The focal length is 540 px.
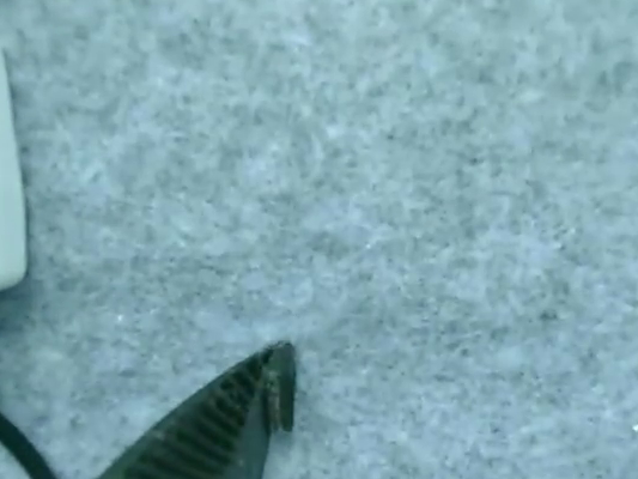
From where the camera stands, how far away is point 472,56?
11.7 cm

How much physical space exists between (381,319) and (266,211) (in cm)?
3.4

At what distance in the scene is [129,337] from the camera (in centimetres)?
11.5

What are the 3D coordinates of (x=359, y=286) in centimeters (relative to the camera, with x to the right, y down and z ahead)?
(0.9, 1.0, 11.8)

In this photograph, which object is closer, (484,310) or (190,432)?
(190,432)

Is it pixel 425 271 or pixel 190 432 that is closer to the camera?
pixel 190 432

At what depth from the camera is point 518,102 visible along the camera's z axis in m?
0.12

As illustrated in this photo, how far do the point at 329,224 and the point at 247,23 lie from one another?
0.04m

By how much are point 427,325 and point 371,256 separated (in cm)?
2.0

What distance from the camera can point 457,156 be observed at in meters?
0.12

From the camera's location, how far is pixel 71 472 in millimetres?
115

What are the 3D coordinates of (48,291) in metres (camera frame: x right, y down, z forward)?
(-0.056, 0.011, 0.114)

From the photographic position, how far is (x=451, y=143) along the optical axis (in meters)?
0.12

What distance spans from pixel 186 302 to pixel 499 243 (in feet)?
0.23

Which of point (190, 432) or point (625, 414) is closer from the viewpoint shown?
point (190, 432)

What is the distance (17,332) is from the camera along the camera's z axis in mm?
114

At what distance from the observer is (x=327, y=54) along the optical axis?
11.5 cm

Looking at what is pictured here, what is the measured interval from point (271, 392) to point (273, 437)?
19mm

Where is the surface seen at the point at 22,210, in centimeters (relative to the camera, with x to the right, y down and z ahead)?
(-6.0, -0.6, 11.1)

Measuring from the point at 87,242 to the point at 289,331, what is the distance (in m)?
0.05

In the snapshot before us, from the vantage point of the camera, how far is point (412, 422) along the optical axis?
0.392 feet
